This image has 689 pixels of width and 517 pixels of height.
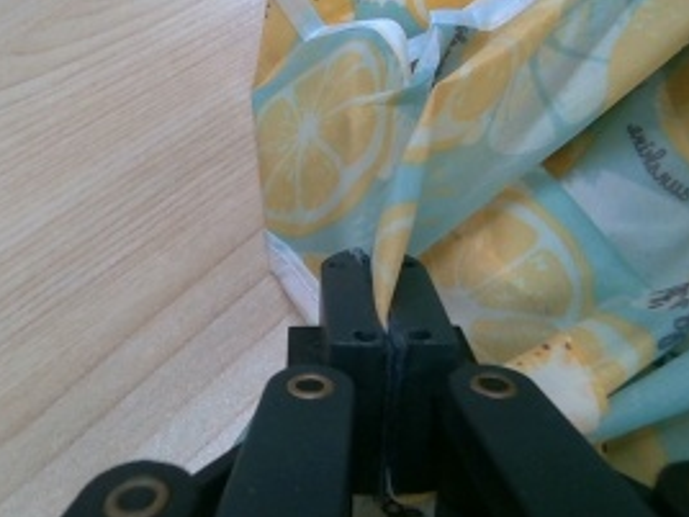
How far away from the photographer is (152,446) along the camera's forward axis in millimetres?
113

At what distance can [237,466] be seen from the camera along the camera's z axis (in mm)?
58

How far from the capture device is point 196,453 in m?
0.11

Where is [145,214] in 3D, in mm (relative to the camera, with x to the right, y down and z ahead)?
(-50, -11, 138)

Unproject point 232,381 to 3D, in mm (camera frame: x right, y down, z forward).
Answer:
(-24, 27, 119)

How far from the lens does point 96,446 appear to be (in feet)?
0.37

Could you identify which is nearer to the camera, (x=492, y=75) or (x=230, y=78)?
(x=492, y=75)

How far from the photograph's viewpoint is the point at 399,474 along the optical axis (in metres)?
0.08

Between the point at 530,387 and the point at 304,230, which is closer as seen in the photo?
the point at 530,387

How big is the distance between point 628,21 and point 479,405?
3.72 inches

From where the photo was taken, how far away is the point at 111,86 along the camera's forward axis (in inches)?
6.16

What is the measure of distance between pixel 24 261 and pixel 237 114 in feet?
0.22

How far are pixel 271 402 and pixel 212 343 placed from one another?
0.06 meters

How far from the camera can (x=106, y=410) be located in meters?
0.12

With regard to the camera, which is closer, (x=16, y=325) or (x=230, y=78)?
(x=16, y=325)

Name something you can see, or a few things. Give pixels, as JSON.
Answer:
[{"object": "bag film", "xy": [482, 189]}]

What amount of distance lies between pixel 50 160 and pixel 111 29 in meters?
0.05

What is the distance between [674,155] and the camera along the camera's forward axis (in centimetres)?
13.3
